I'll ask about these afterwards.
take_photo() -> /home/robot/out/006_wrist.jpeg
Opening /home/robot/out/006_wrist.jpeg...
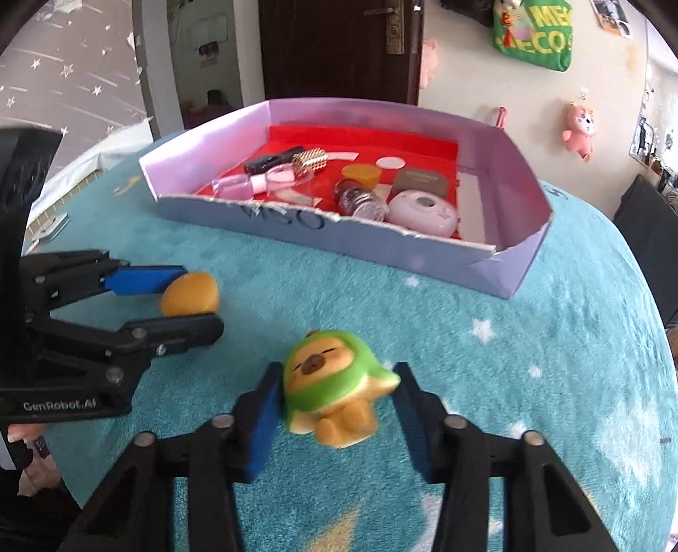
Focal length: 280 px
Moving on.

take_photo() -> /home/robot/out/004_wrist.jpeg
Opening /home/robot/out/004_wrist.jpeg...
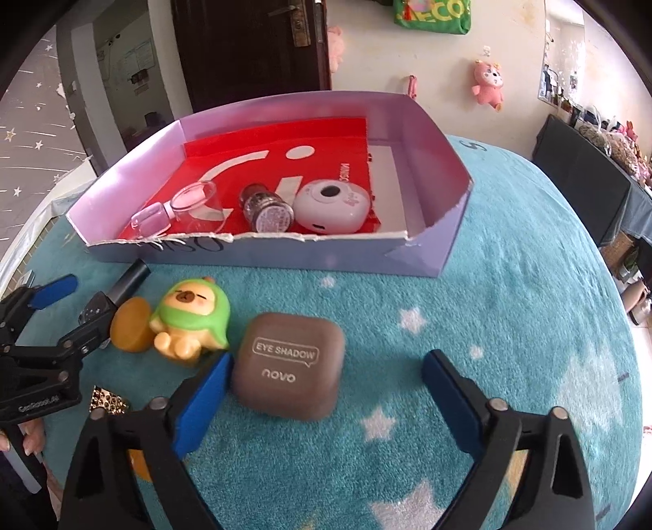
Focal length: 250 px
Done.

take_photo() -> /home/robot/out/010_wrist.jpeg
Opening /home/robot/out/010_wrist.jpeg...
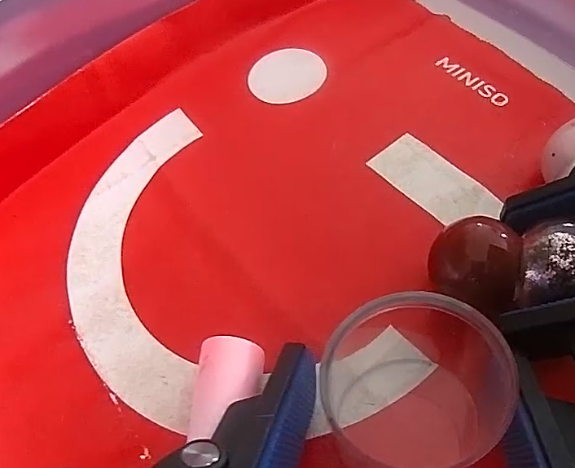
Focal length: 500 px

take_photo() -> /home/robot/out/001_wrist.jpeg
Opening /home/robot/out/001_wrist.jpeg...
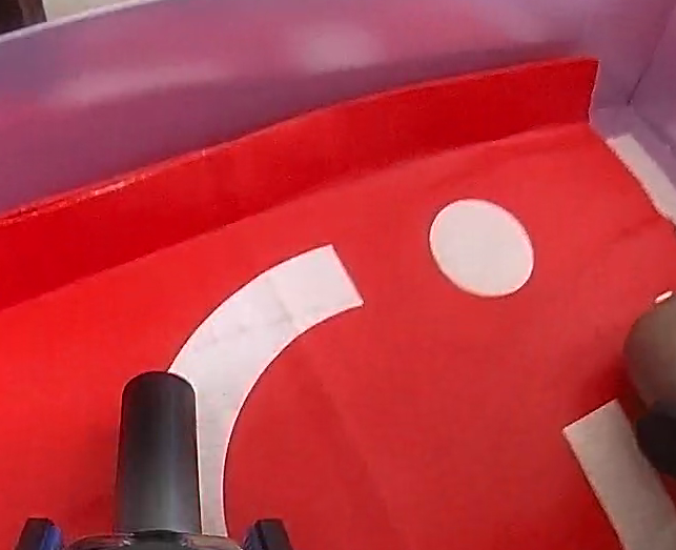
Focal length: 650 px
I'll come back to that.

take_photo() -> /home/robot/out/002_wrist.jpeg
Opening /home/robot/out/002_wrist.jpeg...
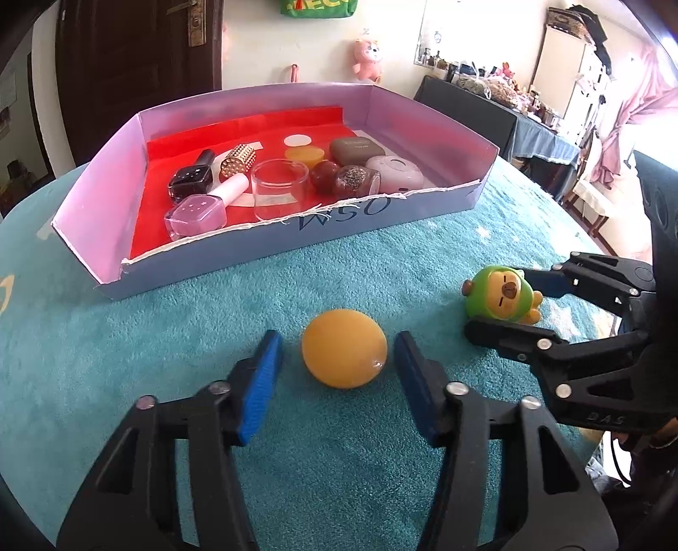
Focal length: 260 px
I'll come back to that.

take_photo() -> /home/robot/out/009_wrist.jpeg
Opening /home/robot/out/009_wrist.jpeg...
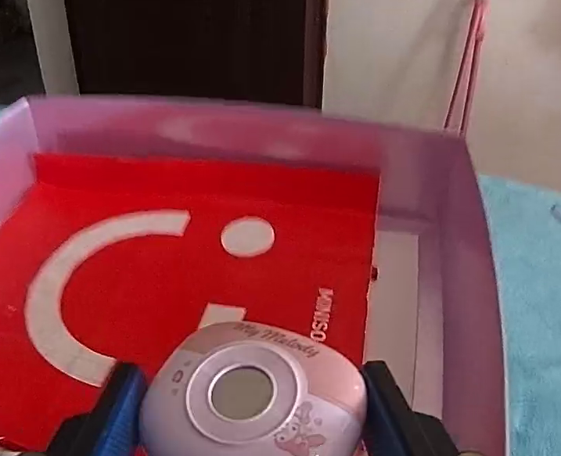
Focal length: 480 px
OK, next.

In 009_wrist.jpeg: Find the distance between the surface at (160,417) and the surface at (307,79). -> They're about 92.0cm apart.
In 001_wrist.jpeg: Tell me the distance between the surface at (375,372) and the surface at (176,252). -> Just about 6.1cm.
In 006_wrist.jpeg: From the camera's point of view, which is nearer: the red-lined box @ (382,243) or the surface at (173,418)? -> The surface at (173,418) is the nearer one.
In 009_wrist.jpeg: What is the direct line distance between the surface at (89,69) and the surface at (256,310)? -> About 130.3cm.
